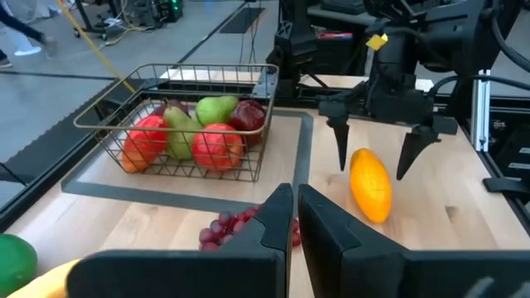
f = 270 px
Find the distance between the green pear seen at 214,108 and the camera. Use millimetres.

495mm

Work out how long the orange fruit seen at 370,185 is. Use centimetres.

10.2cm

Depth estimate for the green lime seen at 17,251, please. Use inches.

12.1in

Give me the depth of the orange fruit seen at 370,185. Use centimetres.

36.1cm

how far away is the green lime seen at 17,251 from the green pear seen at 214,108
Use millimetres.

332mm

